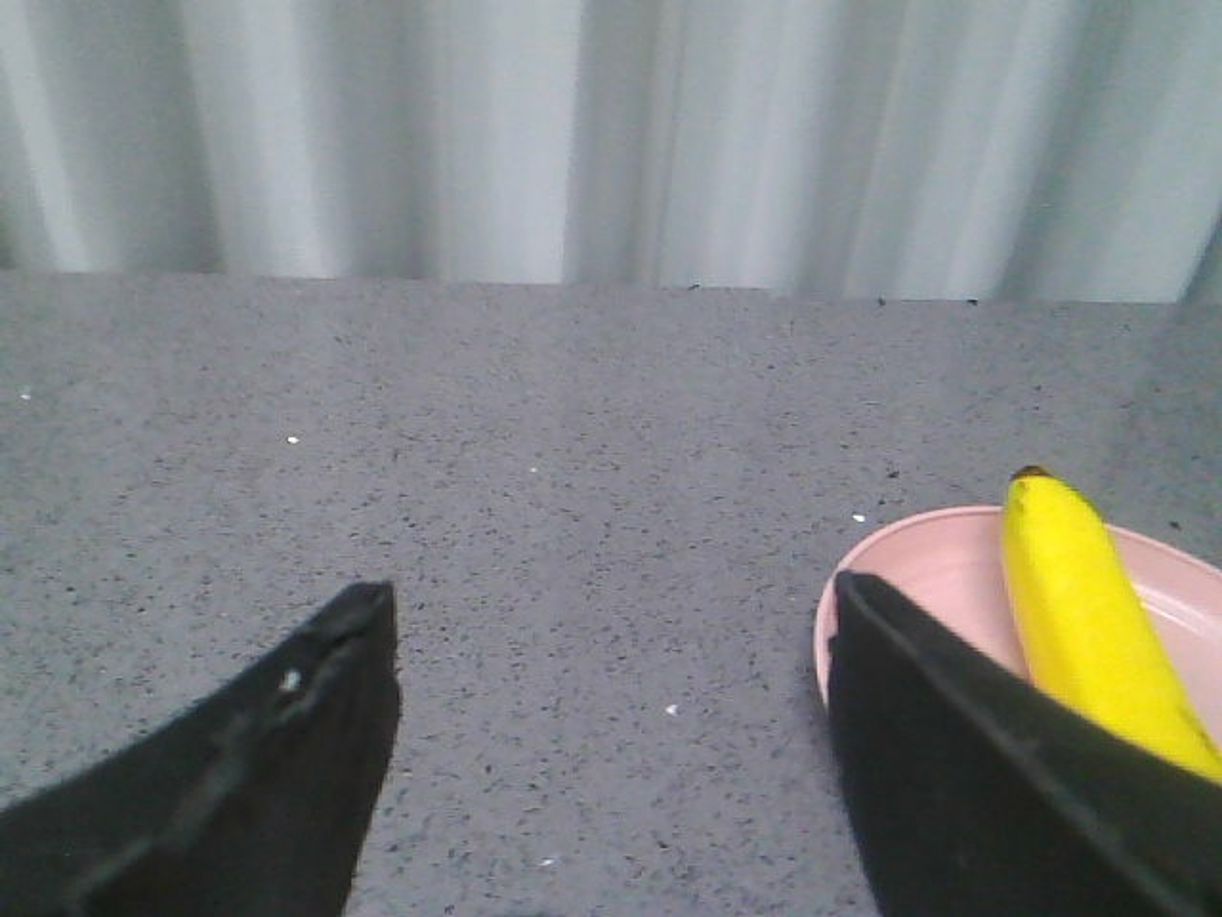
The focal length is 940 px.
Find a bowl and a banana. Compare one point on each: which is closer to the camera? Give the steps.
Bowl: at (940, 554), depth ≈ 39.2 cm
Banana: at (1093, 648), depth ≈ 31.1 cm
Compare the depths: 31.1 < 39.2
Closer: banana
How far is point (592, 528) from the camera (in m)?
0.41
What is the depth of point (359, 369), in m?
0.51
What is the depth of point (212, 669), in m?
0.34
